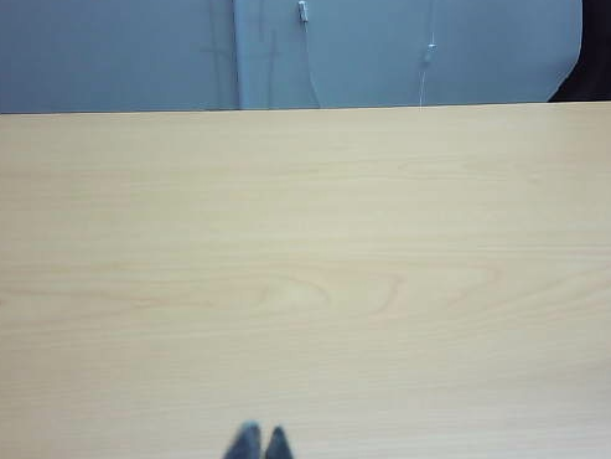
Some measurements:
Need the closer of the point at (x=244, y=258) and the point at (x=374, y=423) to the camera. the point at (x=374, y=423)
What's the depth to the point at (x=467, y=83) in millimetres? 2015mm
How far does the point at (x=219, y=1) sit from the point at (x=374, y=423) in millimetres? 1787mm
